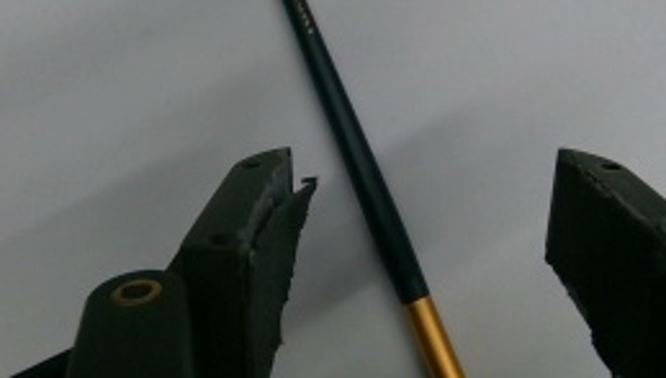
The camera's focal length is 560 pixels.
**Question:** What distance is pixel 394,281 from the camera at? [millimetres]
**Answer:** 139 millimetres.

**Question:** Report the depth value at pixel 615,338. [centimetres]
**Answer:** 7.6 centimetres.

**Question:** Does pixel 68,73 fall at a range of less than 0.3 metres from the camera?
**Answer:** Yes.

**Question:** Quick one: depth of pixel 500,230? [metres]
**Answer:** 0.142 metres.

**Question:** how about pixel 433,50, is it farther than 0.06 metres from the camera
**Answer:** Yes.

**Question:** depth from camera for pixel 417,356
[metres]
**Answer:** 0.137 metres.

